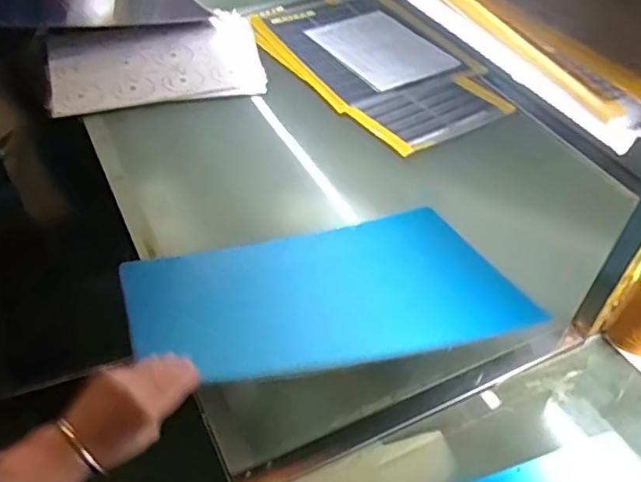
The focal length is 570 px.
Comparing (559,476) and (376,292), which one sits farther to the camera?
(376,292)

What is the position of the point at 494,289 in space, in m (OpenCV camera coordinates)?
(0.251, 0.072, 0.820)

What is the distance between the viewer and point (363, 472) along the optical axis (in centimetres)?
61.8

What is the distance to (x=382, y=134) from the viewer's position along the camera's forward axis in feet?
3.696

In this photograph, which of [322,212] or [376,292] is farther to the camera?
[322,212]

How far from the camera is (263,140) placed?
1.114m

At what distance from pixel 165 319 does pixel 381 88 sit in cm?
75.1

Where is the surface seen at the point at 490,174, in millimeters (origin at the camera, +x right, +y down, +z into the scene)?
(354, -134, 1210)

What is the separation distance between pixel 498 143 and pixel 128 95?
2.502 feet

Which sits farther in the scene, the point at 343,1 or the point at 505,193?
the point at 343,1

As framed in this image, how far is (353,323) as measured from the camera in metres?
0.800

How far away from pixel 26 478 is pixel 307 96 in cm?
95.2

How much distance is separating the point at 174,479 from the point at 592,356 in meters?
0.925

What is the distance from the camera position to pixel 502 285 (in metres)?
0.820

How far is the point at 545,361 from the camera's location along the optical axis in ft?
2.424

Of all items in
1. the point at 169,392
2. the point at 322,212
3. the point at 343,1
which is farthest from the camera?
the point at 343,1

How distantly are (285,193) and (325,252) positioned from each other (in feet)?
0.866

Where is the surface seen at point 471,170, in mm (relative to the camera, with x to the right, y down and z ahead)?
(317, -143, 1216)

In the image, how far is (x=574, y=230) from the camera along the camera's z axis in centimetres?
117.8

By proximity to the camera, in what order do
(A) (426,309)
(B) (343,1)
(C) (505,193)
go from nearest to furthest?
1. (A) (426,309)
2. (C) (505,193)
3. (B) (343,1)

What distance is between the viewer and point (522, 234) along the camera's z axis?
4.042 ft

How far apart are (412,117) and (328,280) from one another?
48.9cm

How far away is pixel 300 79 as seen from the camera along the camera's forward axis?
126.7 cm
